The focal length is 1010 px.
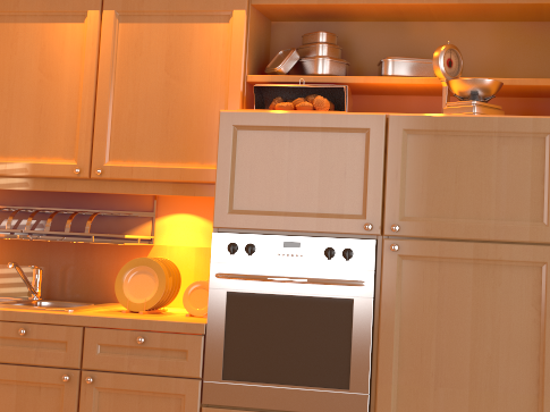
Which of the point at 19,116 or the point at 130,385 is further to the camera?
the point at 19,116

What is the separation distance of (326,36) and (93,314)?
135cm

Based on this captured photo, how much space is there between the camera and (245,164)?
3507 mm

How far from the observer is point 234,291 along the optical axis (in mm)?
3489

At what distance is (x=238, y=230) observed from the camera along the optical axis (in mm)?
3513

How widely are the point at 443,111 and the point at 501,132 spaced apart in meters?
0.25

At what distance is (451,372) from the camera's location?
328 cm

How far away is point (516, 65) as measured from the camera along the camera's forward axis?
3845 millimetres

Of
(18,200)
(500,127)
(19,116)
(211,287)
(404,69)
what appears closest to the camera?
(500,127)

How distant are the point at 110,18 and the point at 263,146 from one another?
928mm

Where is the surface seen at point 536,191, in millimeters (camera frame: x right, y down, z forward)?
(854, -47, 3235)

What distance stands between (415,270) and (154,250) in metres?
1.30

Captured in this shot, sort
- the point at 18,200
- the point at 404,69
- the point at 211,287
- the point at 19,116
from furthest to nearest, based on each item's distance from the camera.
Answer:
the point at 18,200 > the point at 19,116 > the point at 404,69 > the point at 211,287

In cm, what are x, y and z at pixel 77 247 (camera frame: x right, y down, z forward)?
(-82, 17, 431)

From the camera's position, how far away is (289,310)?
344 cm

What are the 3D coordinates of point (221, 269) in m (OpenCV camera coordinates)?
(-0.18, 0.22, 3.51)

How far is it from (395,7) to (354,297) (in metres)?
1.13

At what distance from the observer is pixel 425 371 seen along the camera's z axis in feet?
10.9

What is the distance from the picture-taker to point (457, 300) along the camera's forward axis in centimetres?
329

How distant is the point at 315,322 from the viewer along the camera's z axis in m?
3.41

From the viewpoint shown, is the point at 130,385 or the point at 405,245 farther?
the point at 130,385

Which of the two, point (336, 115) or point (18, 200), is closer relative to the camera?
point (336, 115)

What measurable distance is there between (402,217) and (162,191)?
1.02 metres
